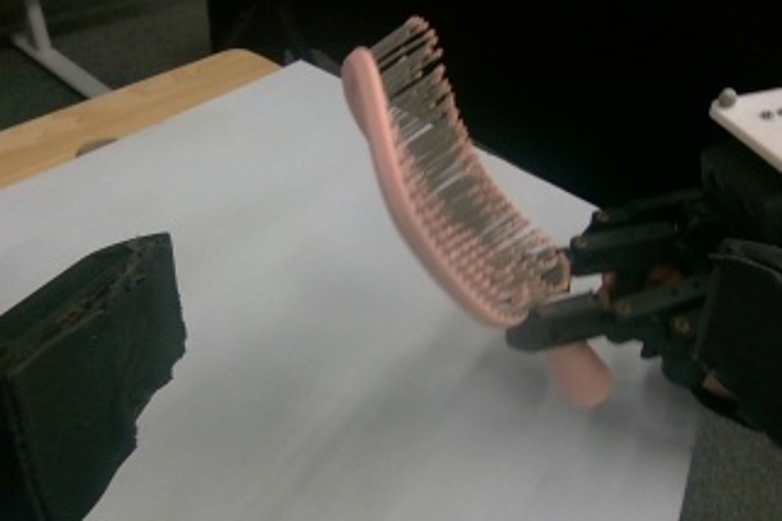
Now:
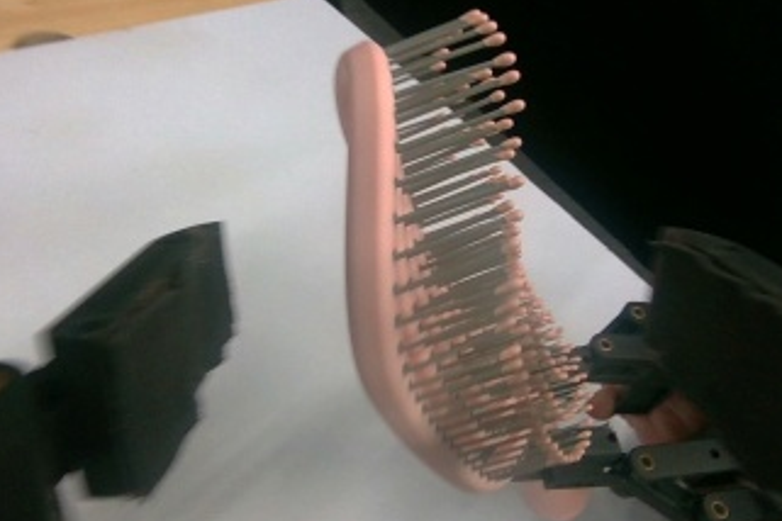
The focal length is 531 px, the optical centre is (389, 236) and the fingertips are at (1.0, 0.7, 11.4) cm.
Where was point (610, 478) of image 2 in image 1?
[601, 326]
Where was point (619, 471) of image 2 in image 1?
[608, 321]
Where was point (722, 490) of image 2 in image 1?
[687, 312]
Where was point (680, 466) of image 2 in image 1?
[653, 303]
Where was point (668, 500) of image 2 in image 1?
[647, 331]
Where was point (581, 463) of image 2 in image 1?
[576, 318]
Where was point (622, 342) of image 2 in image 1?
[594, 239]
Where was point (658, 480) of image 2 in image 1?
[637, 318]
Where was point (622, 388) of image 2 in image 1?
[610, 277]
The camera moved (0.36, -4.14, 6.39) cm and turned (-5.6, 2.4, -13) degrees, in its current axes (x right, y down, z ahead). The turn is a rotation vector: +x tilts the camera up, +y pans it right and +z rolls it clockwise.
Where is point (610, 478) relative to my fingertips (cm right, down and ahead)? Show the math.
Same point in image 1: (601, 326)
Lens distortion: small
With the camera's turn undone = (601, 326) rotated by (5.6, -2.4, 13) degrees = (554, 314)
Parallax in y = 314 - 478 = -164 px
Pixels from centre = 314 - 236 = 78 px
Depth = (focal length · move down - pixels from centre · move ahead) / parallax = (531 · (-4.14) - 78 · 6.39) / (-164) = (-2198.34 - 498.42) / (-164) = -2696.76 / (-164) = 16.4 cm
Right of the camera = (x - centre x) · depth / focal length = (610 - 389) · 16.4 / 531 = 6.8 cm
Down from the camera = (y - centre y) · depth / focal length = (478 - 236) · 16.4 / 531 = 7.5 cm
From the fingertips = (right, down, depth) - fingertips = (6.8, 7.5, 16.4) - (1.0, 0.7, 11.4) = (5.8, 6.8, 5.0) cm
If I closed now, would that point be between the fingertips? no
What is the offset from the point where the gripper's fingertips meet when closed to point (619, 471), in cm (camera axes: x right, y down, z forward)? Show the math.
Same point in image 1: (608, 321)
Lens distortion: small
With the camera's turn undone = (608, 321) rotated by (5.6, -2.4, 13) degrees = (561, 311)
Parallax in y = 311 - 471 = -160 px
Pixels from centre = 311 - 236 = 75 px
Depth = (focal length · move down - pixels from centre · move ahead) / parallax = (531 · (-4.14) - 75 · 6.39) / (-160) = (-2198.34 - 479.25) / (-160) = -2677.59 / (-160) = 16.7 cm
Right of the camera = (x - centre x) · depth / focal length = (619 - 389) · 16.7 / 531 = 7.2 cm
Down from the camera = (y - centre y) · depth / focal length = (471 - 236) · 16.7 / 531 = 7.4 cm
From the fingertips = (right, down, depth) - fingertips = (7.2, 7.4, 16.7) - (1.0, 0.7, 11.4) = (6.2, 6.7, 5.3) cm
If I closed now, would that point be between the fingertips? no
